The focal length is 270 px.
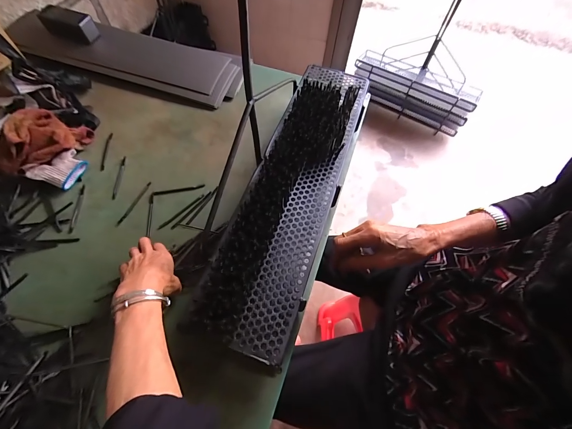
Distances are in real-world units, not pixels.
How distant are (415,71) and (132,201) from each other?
1.450 meters

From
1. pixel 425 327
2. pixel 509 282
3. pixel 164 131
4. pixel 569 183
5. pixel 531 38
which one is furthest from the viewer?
pixel 531 38

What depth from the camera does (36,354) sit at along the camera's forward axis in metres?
0.408

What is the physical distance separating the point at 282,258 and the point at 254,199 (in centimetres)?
9.7

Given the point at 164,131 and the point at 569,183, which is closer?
the point at 569,183

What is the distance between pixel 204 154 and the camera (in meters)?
0.620

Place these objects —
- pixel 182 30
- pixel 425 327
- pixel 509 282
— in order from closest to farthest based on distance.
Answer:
pixel 509 282
pixel 425 327
pixel 182 30

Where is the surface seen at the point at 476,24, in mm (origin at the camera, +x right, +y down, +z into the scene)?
(1409, -1406, 2029)

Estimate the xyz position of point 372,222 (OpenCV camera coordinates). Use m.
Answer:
(0.119, 0.012, 0.376)

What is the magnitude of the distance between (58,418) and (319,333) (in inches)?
28.58

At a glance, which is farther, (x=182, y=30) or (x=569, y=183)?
(x=182, y=30)

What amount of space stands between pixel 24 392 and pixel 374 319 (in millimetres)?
581

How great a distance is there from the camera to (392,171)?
4.480 feet

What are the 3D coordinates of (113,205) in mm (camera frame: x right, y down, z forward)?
(-337, -18, 539)

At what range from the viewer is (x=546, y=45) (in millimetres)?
1979

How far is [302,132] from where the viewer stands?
18.58 inches

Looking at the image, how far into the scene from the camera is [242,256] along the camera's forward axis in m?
0.371

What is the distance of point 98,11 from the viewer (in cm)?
109.0

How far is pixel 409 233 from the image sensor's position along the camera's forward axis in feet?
1.213

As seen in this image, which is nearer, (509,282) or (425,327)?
(509,282)

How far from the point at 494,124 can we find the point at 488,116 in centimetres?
7.8

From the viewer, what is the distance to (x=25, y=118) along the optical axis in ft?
1.722

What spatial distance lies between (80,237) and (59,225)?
52 millimetres
